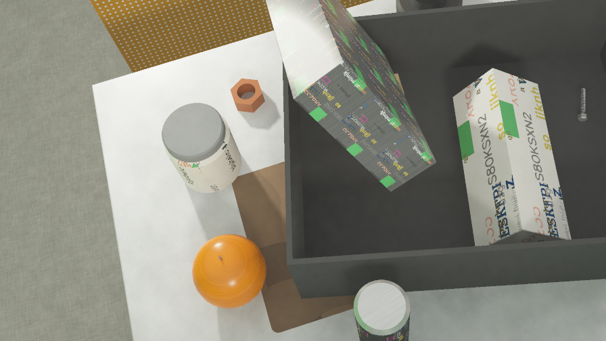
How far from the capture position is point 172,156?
814 mm

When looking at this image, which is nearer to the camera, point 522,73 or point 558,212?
point 558,212

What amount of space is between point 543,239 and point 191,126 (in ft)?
1.338

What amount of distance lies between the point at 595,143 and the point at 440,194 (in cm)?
19.7

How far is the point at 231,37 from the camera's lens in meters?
1.361

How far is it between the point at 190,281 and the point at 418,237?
275 millimetres

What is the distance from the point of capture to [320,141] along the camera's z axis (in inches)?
34.97

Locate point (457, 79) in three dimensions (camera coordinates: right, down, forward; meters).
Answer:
(0.200, -0.118, 0.904)

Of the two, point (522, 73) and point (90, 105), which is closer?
point (522, 73)

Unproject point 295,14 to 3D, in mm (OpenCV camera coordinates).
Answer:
(-7, -150, 674)

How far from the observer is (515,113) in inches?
30.61

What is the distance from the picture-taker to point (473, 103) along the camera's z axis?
809 millimetres

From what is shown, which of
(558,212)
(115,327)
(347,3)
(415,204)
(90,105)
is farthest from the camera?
(90,105)

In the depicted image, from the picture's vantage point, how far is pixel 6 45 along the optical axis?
2265mm

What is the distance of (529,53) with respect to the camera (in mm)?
888

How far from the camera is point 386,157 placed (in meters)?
0.672

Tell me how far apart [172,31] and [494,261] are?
817 mm

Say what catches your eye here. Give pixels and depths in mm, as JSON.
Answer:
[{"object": "box", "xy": [349, 88], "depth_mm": 607}, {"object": "jar", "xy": [201, 147], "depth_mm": 795}, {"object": "bolt", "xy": [582, 106], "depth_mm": 857}, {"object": "can", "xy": [382, 312], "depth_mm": 650}]
